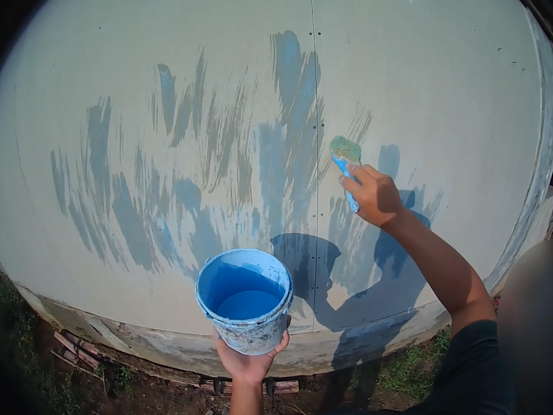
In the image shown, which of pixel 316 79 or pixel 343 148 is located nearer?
pixel 316 79

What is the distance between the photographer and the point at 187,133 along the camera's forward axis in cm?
41.8

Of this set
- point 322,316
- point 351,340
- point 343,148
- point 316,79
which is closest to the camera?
point 316,79

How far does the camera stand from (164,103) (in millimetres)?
382

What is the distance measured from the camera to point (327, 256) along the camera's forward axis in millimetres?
592

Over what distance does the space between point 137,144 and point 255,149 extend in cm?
29.7

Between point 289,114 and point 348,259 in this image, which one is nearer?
point 289,114

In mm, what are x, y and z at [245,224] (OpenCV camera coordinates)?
(-79, 42, 529)

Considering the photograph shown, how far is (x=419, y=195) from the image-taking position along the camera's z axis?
503 millimetres

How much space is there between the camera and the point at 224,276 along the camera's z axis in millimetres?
397

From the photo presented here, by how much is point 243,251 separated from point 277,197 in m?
0.166

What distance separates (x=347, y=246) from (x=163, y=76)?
64.7 cm

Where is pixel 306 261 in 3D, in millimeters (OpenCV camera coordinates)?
(85, 156, 596)

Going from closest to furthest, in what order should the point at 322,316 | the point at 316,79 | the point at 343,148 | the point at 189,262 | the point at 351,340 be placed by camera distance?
the point at 316,79 < the point at 343,148 < the point at 189,262 < the point at 322,316 < the point at 351,340

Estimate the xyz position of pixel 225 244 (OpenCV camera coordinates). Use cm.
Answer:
(-14.0, 10.0, 55.9)

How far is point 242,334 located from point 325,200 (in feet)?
1.157

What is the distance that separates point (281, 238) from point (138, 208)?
409 millimetres

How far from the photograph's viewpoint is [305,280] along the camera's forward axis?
2.083 feet

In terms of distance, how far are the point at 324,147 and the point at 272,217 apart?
0.208 m

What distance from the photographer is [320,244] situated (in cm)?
57.0

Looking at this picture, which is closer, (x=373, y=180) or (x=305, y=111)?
(x=373, y=180)

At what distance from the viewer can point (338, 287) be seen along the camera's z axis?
2.166ft

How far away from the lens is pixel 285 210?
1.688 feet
